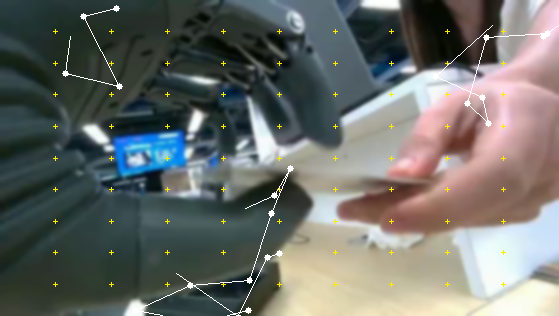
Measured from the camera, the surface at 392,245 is 49 centimeters away.
